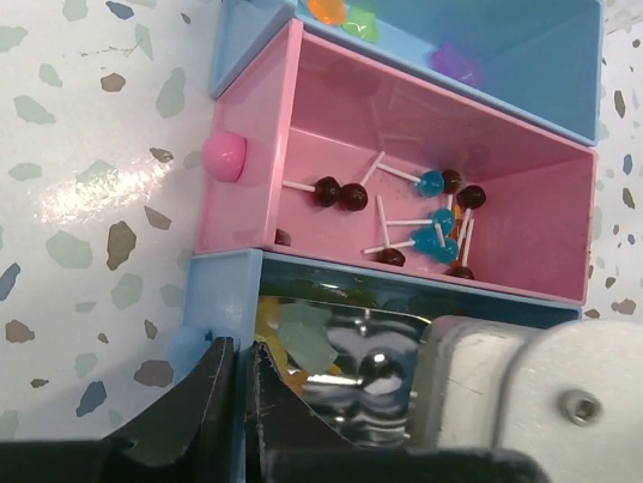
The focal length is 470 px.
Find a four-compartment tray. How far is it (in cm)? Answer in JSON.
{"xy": [532, 35], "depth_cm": 24.7}
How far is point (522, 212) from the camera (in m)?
0.246
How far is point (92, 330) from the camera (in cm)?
19.3
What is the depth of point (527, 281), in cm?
23.9
